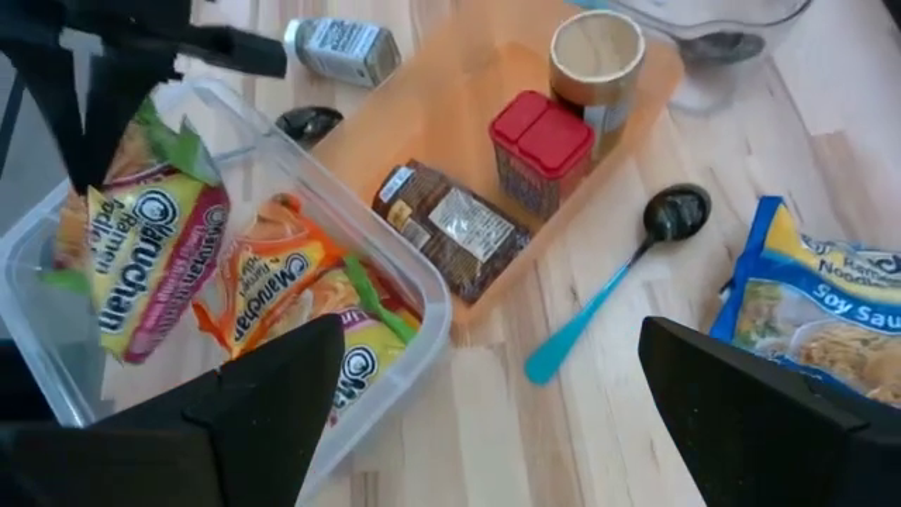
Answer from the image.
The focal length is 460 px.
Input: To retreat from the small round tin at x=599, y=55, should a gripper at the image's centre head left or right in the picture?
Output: left
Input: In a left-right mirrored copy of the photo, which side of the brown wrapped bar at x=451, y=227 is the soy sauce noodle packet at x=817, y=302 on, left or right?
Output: left
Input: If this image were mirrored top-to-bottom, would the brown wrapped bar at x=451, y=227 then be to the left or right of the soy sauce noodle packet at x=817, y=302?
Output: left
